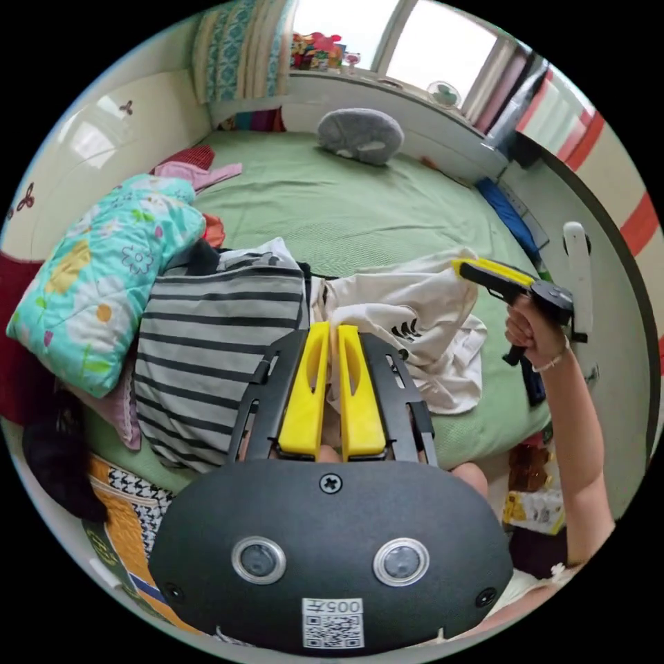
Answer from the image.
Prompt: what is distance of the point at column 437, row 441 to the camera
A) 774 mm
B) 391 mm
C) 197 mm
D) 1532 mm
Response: B

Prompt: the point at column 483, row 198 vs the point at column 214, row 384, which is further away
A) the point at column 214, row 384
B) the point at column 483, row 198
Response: B

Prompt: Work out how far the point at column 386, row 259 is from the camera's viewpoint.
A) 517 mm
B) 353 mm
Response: A

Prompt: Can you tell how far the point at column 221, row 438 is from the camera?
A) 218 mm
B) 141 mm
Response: A

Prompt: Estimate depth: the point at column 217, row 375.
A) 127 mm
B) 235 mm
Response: B

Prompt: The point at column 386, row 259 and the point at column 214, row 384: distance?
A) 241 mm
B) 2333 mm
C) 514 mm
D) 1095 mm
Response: C

